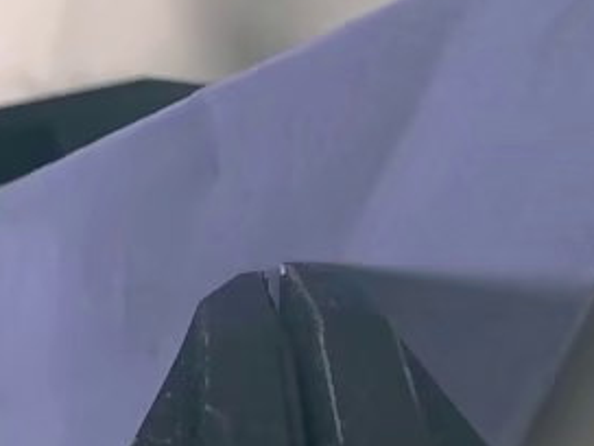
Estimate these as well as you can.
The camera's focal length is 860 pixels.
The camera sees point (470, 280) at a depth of 0.10 m.
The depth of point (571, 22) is 0.09 m.
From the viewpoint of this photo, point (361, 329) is 0.08 m away.
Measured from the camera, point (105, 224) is 0.12 m away.
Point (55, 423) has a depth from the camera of 0.12 m.
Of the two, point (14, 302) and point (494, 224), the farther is point (14, 302).
